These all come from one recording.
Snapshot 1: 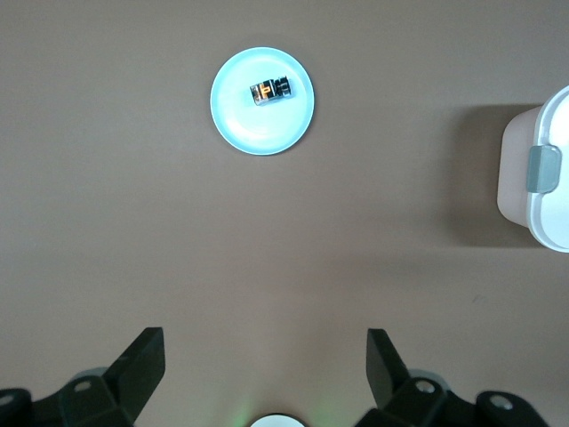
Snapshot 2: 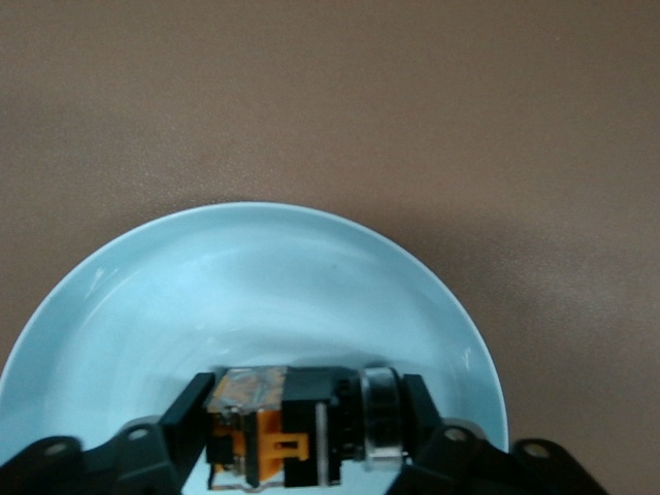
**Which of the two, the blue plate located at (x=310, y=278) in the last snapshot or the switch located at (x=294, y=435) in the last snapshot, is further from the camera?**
the blue plate

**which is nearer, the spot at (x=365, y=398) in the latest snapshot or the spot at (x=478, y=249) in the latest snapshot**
the spot at (x=365, y=398) in the latest snapshot

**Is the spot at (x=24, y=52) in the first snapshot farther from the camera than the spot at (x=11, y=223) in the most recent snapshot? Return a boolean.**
true

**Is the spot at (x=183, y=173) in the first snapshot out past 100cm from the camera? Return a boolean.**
false

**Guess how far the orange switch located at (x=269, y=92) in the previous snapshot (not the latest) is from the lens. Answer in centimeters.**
approximately 59.2cm

